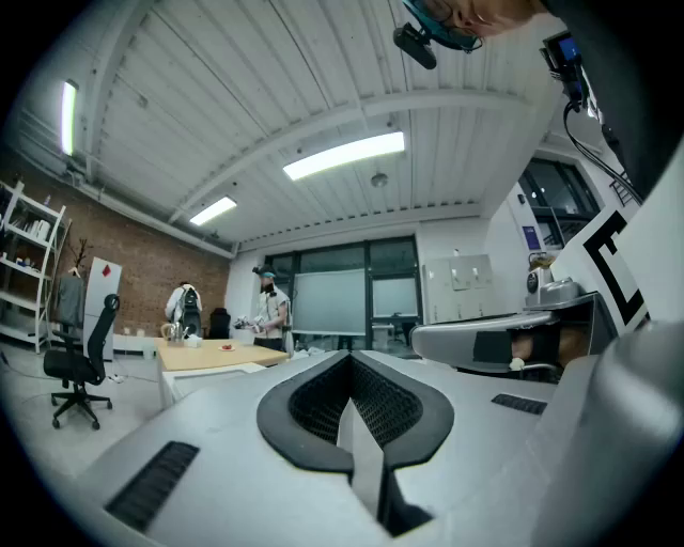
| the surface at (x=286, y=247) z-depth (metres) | 3.4 |
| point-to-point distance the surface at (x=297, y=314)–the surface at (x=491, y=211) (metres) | 4.0 |
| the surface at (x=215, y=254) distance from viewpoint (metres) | 3.4 |
